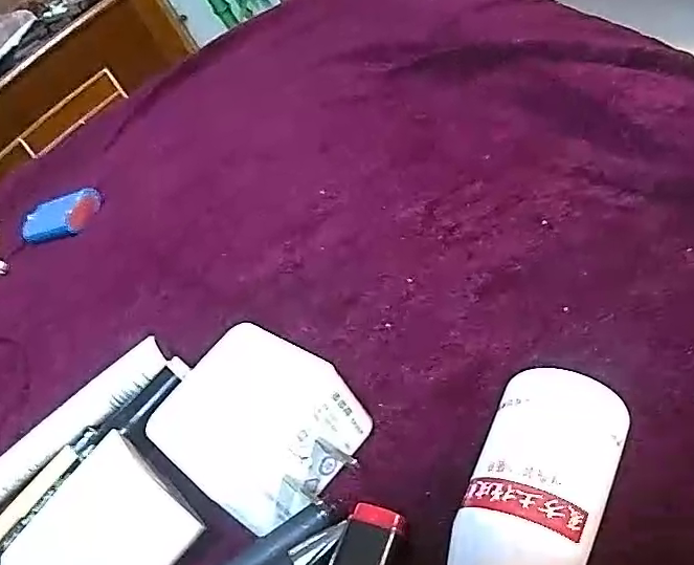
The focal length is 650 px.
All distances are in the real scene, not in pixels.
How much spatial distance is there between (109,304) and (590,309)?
0.232 m

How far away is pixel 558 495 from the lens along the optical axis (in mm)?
106

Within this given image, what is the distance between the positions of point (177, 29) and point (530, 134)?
1.058 meters

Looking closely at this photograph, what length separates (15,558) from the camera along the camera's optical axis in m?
0.155

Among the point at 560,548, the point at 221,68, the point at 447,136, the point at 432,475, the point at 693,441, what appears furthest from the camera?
the point at 221,68

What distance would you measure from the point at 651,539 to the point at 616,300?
2.78 inches

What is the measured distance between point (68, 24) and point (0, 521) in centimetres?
109.4

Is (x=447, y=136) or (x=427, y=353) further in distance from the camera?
(x=447, y=136)

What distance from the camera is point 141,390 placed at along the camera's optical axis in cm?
21.4

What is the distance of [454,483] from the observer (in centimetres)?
14.7

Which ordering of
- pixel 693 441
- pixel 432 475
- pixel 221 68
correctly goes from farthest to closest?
pixel 221 68
pixel 432 475
pixel 693 441

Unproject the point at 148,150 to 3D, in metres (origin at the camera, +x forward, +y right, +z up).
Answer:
(0.460, -0.148, 0.101)

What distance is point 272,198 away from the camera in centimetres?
30.2

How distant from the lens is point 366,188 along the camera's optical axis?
0.268 m

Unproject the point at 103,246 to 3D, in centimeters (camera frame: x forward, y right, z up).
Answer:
(36.6, -14.5, 2.5)

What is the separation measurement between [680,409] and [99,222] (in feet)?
1.202

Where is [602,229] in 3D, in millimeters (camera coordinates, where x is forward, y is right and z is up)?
(187, 78, 18)

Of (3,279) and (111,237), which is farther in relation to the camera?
(3,279)

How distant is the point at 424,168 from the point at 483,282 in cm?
8.1

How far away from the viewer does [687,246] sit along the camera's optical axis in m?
0.165

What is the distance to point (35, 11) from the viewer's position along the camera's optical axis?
1091mm

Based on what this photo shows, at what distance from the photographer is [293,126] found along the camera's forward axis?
35.8 cm
